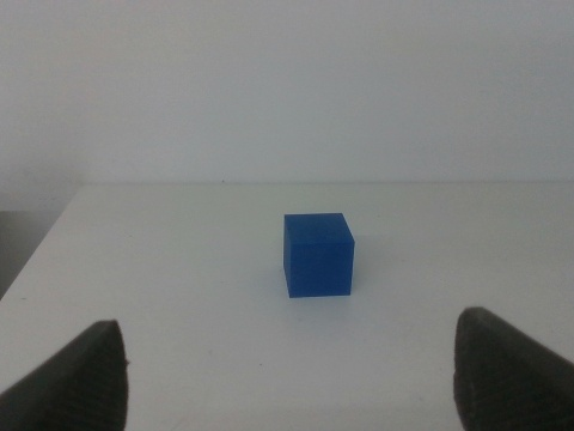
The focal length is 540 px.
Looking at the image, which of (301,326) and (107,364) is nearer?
(107,364)

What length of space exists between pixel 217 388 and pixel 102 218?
28.9 cm

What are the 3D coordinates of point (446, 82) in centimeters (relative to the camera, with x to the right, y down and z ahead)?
(17.6, -14.7, 60.0)

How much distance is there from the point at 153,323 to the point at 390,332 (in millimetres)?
176

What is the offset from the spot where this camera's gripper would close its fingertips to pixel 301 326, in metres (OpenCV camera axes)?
(0.008, 0.054, 0.287)

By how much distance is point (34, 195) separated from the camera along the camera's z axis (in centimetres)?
65.5

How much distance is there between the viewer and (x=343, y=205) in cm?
59.9

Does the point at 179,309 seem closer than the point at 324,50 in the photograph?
Yes

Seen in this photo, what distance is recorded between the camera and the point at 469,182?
65.4 centimetres

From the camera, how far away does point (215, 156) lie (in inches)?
25.01

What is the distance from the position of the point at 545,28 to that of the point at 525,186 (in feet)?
0.58

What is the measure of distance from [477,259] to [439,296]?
7.7 cm

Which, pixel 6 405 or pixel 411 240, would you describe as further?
pixel 411 240

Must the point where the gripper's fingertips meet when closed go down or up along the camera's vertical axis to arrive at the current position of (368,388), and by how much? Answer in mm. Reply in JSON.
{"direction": "down", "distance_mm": 81}

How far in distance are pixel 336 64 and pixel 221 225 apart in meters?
0.22

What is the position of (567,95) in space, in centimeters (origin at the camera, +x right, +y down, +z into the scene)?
(31.2, -13.4, 60.8)

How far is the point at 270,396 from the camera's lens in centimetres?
34.0

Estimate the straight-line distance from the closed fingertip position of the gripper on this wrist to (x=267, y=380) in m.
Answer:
0.25

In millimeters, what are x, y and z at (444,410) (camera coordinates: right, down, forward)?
(96, 118, 331)

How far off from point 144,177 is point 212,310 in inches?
10.94

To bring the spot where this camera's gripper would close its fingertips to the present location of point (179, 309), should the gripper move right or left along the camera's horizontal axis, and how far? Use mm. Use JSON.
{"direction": "left", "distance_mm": 87}

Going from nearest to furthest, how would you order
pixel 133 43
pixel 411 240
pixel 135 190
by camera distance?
pixel 411 240, pixel 133 43, pixel 135 190

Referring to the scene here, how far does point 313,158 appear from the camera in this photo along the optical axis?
2.094ft

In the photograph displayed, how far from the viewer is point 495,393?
0.10 m

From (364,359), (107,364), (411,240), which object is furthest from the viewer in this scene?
(411,240)

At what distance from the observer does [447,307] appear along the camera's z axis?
427 millimetres

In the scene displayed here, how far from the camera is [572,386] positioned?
0.08 metres
